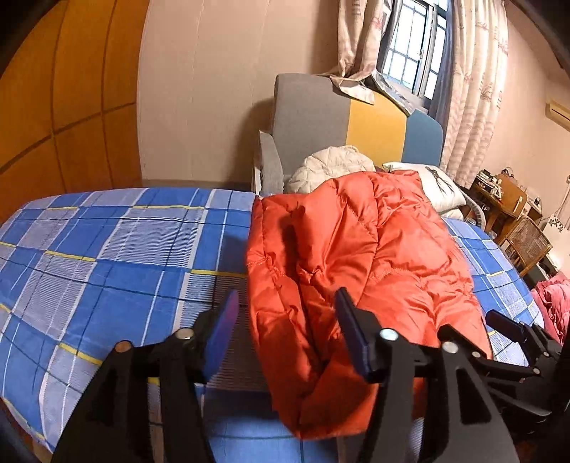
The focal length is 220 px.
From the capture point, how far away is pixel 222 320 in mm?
88

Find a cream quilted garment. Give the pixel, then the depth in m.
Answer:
(328, 164), 0.870 m

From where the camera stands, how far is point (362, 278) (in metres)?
0.149

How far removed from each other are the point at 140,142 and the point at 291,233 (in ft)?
5.254

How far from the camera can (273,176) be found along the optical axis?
0.657m

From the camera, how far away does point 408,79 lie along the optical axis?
1174mm

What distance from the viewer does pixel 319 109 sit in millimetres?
943

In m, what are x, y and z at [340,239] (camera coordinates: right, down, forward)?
(0.047, 0.000, 0.180)

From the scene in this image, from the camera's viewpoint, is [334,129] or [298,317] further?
[334,129]

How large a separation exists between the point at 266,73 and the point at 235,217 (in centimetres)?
115.4

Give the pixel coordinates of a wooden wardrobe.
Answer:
[53,107]

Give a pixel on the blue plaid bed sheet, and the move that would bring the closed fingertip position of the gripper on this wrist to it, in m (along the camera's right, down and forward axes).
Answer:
[107, 256], offset (-0.285, -0.007, 0.139)

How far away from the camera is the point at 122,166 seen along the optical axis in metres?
1.071

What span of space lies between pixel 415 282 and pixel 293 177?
2.375 ft

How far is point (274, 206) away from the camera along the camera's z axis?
0.764 ft

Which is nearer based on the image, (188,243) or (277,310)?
(277,310)

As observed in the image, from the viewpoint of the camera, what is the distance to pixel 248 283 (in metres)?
0.166

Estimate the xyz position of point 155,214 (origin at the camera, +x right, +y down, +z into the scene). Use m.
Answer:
(-0.245, -0.049, 0.369)

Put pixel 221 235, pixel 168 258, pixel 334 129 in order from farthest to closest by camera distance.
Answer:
1. pixel 334 129
2. pixel 221 235
3. pixel 168 258

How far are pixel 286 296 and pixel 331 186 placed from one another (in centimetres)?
11.2
